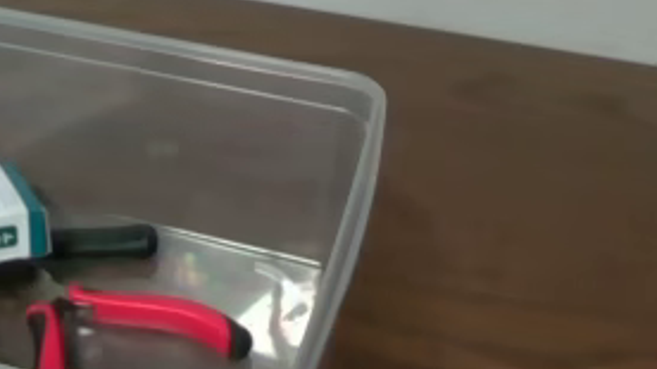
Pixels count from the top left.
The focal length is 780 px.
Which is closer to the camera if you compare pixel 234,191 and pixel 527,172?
pixel 234,191
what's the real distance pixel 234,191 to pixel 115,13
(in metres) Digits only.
0.285
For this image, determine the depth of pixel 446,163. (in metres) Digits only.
0.458
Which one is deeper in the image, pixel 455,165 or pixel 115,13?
pixel 115,13
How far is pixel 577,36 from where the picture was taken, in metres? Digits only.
0.590
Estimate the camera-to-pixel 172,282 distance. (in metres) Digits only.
0.354
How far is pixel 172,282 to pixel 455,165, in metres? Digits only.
0.187
